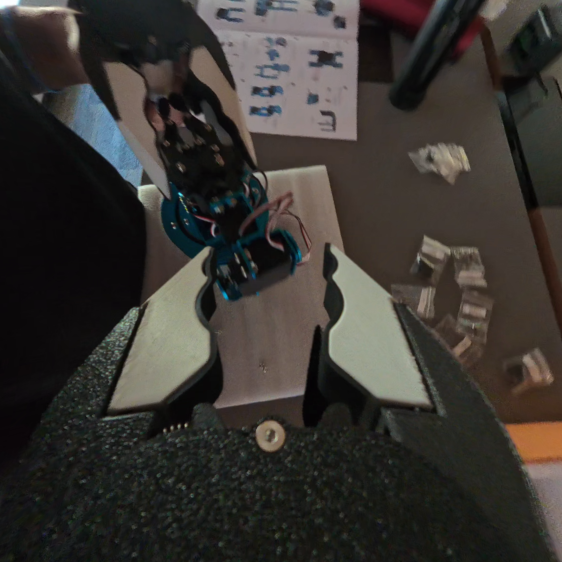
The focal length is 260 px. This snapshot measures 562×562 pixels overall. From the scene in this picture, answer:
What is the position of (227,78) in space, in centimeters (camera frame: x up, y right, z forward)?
(17.4, -4.7, 21.1)

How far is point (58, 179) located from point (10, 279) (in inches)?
4.00

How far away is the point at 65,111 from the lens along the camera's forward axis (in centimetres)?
157.6

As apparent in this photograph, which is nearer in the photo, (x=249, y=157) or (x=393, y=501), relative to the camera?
(x=393, y=501)

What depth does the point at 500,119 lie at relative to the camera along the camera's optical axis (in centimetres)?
42.7

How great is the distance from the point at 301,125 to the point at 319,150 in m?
0.055

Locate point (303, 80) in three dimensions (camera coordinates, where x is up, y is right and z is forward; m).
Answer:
(0.342, 0.037, 0.422)

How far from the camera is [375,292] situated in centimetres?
9.8

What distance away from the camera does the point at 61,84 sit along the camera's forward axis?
0.264 m

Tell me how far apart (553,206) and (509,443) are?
518 millimetres

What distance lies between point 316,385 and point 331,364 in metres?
0.271

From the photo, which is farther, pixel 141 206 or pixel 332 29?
pixel 332 29

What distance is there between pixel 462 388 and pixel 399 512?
0.120 ft

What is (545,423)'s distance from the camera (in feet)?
1.059

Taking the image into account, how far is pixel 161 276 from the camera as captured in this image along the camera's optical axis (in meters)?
0.338

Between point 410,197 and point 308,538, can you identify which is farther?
point 410,197

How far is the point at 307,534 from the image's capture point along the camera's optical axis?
0.041 m

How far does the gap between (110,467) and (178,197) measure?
0.273 metres

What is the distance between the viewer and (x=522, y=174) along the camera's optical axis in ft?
1.361

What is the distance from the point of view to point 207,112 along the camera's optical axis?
9.34 inches

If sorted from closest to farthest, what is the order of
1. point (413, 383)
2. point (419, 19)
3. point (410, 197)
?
point (413, 383) < point (410, 197) < point (419, 19)

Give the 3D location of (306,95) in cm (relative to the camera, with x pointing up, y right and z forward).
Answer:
(31.2, 4.2, 41.7)

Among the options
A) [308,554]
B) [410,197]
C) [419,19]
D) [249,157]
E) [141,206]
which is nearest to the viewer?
[308,554]
